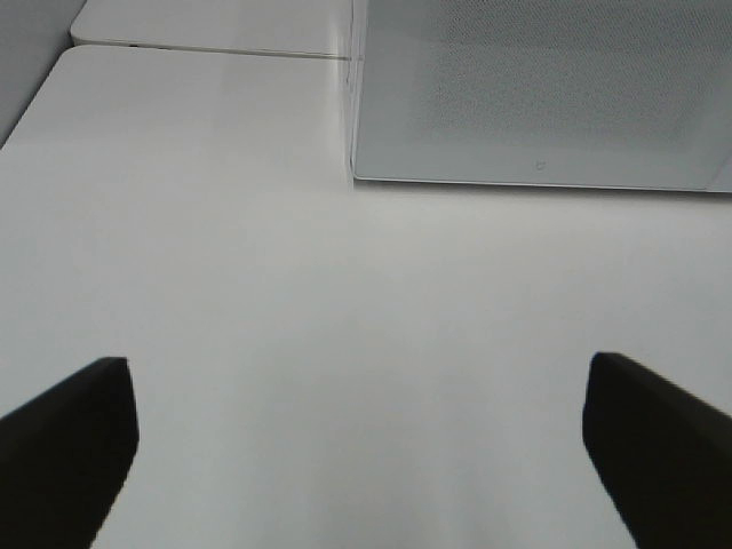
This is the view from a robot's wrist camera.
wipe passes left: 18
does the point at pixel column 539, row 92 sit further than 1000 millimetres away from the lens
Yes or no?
No.

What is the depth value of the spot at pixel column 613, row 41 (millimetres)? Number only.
405

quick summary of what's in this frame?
An empty pale, smooth surface with a grey finely dotted panel at the top right and two dark gripper fingers at the lower corners.

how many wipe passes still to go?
There are 18 wipe passes left.

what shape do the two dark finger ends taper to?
They taper to blunt, rounded-off points.

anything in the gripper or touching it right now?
No, the gripper isn't holding anything and the space between its fingers is empty.

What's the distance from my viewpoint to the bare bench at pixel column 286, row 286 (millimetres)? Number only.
439

